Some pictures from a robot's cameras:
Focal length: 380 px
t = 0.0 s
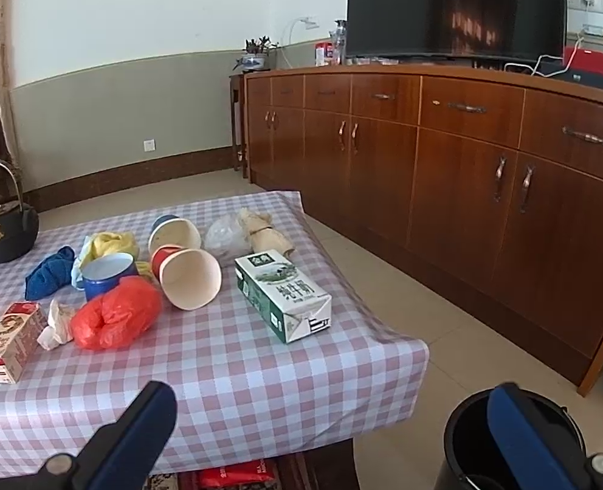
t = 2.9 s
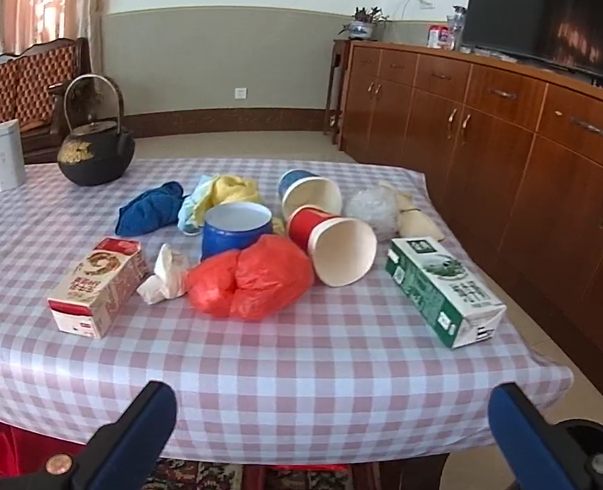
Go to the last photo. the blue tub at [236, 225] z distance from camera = 14.0 in
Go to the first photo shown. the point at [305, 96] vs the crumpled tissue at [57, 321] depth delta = 54.2 in
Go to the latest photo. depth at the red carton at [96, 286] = 11.4 in
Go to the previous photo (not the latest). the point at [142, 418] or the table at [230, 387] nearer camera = the point at [142, 418]
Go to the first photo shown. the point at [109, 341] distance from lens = 12.5 in
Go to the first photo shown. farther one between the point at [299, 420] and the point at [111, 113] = the point at [111, 113]
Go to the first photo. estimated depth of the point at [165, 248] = 17.3 in
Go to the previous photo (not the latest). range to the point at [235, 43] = 103.6 in
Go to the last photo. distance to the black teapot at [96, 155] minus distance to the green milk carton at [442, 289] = 9.3 in
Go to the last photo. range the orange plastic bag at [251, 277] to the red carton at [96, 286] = 5.5 in
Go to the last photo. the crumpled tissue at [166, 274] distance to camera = 12.4 in
